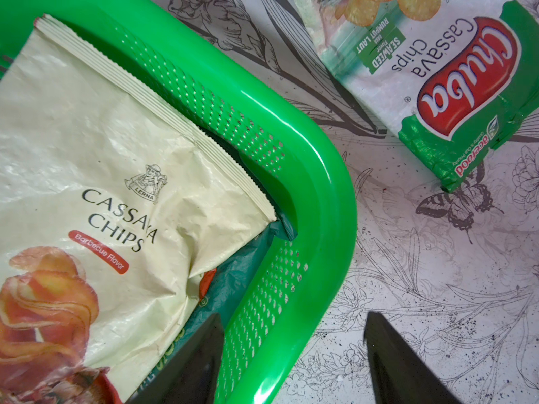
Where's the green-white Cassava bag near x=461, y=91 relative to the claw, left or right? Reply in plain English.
My answer: right.

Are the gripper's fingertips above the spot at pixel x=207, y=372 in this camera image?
Yes.

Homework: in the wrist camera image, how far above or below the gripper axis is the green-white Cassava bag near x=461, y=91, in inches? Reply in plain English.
3.0 inches up.

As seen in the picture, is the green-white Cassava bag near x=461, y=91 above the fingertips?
Yes.

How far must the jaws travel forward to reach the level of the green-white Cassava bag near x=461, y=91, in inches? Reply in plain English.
Approx. 6.7 inches.

